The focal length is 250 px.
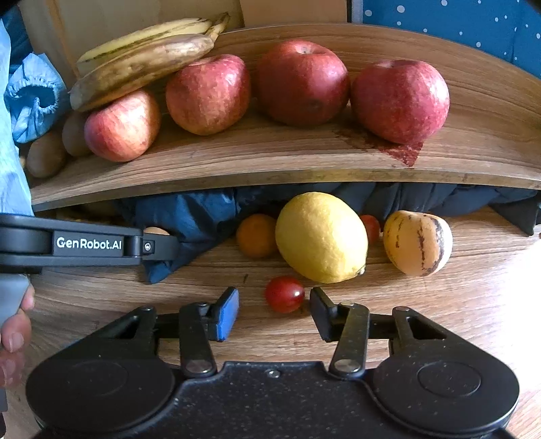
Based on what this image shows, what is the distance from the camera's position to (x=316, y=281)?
16.1 cm

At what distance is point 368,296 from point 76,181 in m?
0.274

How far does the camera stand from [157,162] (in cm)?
17.3

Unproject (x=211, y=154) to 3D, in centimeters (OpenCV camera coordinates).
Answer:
(-4.4, -5.5, 16.9)

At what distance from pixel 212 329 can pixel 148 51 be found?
0.163 metres

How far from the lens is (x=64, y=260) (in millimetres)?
76

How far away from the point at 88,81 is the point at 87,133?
45 mm

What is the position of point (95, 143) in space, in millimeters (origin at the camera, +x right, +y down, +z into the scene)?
(-136, -68, 148)

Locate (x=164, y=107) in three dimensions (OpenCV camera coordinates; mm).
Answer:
(-91, -105, 178)

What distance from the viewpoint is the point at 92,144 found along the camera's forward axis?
0.150 metres

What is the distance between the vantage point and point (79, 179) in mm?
184

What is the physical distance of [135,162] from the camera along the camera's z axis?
7.02 inches

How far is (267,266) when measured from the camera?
18.9 cm

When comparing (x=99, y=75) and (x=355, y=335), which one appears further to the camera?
(x=99, y=75)

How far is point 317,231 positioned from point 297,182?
0.038 meters

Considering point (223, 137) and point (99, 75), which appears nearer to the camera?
point (99, 75)

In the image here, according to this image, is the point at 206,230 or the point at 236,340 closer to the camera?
the point at 236,340

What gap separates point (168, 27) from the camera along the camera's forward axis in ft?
0.425

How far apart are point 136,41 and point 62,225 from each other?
0.148 metres

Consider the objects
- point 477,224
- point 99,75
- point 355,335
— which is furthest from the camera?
point 477,224

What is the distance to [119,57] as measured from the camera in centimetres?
11.0

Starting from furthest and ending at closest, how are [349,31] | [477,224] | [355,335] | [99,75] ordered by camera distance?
[477,224], [349,31], [99,75], [355,335]

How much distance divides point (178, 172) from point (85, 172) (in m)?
0.117
